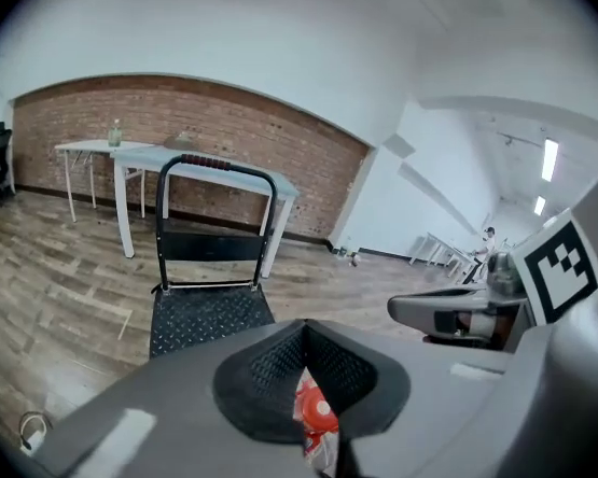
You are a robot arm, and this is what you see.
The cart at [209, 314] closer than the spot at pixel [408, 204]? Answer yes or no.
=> Yes.
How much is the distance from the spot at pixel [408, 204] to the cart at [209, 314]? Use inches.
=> approx 112.2 in
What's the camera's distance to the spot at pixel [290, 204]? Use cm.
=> The depth is 100.6 cm.
